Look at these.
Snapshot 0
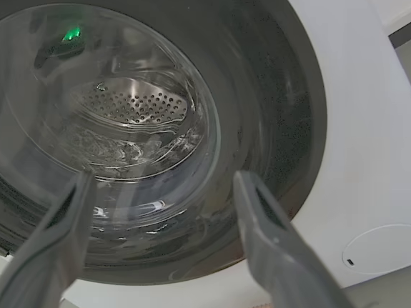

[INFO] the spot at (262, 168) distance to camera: 39.6 cm
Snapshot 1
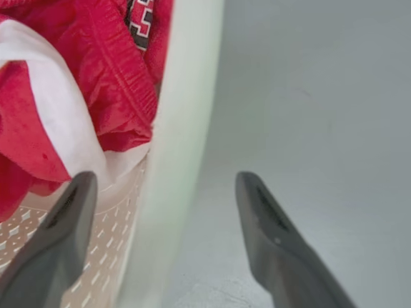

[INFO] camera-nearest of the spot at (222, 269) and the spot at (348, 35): the spot at (348, 35)
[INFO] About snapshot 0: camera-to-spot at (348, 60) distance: 36.3 cm
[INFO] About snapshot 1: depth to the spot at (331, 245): 26.5 cm
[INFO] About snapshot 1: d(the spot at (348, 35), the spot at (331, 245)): 14.3 cm
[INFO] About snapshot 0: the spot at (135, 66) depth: 39.9 cm
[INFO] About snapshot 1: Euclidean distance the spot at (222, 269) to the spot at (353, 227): 9.9 cm
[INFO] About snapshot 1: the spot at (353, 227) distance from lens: 26.2 cm
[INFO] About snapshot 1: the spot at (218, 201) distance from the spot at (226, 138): 4.7 cm
